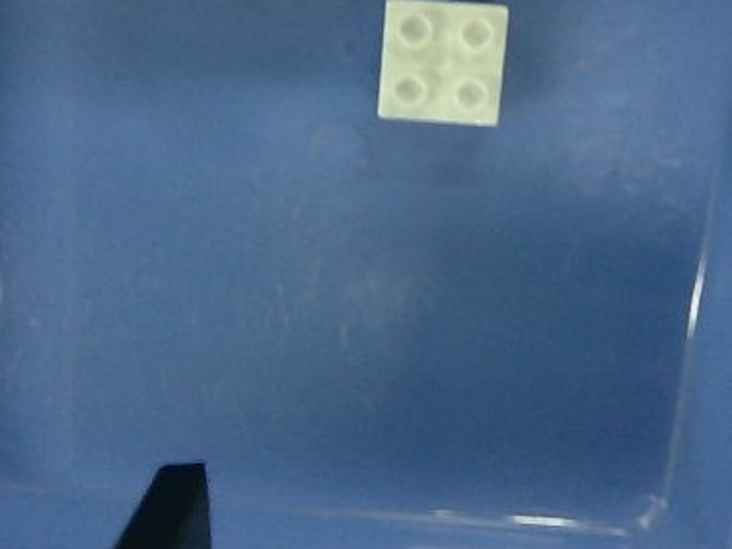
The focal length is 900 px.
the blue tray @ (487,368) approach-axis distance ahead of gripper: 4.9 in
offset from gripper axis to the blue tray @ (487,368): right 0.4 in and down 1.0 in
